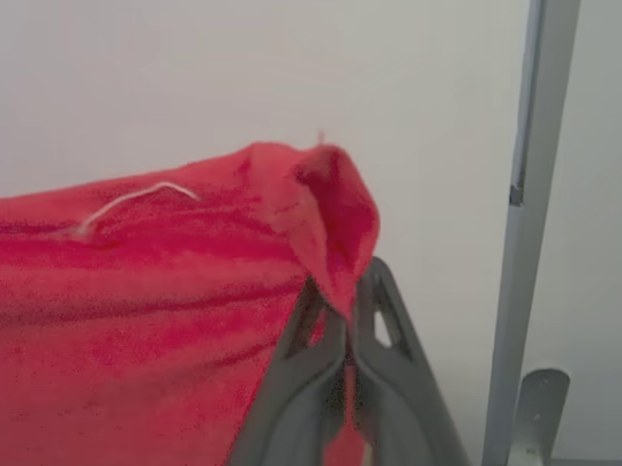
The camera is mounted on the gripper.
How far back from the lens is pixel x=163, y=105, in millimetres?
about 344 mm
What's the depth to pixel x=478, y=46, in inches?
about 14.5 in
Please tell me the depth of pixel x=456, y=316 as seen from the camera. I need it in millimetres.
about 447 mm
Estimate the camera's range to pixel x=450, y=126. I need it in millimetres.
about 380 mm
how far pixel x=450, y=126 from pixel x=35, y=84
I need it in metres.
about 0.268 m
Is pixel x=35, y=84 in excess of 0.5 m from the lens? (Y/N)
N
